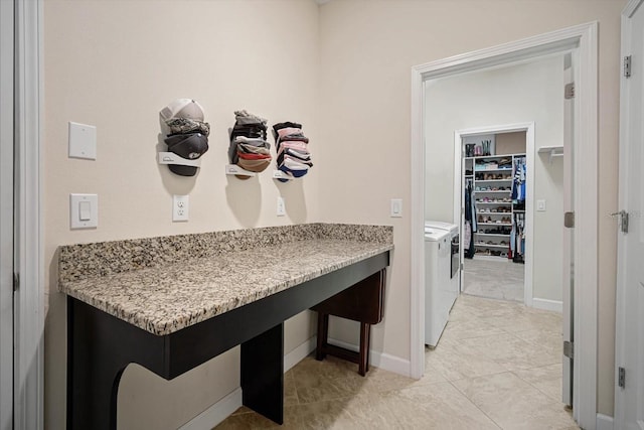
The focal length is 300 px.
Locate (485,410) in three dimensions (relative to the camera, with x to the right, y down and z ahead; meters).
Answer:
(0.90, 1.08, 1.66)

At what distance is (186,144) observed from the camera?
4.17ft

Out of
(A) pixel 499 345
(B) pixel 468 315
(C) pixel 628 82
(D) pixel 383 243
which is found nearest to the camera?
(C) pixel 628 82

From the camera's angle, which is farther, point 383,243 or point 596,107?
point 383,243

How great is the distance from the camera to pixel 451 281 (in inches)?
119

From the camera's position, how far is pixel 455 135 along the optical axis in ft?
13.5

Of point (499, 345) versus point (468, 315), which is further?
point (468, 315)

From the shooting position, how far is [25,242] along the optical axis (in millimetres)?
927

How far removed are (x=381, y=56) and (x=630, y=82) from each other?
4.25 feet

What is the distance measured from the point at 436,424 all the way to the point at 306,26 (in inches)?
104

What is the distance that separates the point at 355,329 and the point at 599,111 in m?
1.91

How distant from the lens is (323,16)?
2.32m

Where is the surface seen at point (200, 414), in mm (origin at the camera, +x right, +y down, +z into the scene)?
(-597, 981, 1479)

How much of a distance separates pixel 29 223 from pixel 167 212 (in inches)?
18.2

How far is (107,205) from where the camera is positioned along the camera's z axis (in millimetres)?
1132

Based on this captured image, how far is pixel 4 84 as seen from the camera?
35.2 inches

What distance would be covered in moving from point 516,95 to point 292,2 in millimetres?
3026

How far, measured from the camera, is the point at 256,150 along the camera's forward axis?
1.57 m

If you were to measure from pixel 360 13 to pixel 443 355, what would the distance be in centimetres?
258

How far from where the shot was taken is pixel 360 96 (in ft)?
7.03

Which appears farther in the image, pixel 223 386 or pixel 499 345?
pixel 499 345

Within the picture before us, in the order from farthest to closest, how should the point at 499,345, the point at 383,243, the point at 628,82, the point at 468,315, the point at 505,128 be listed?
the point at 505,128
the point at 468,315
the point at 499,345
the point at 383,243
the point at 628,82

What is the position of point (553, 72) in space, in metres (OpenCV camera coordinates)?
(2.62, -1.62, 3.40)
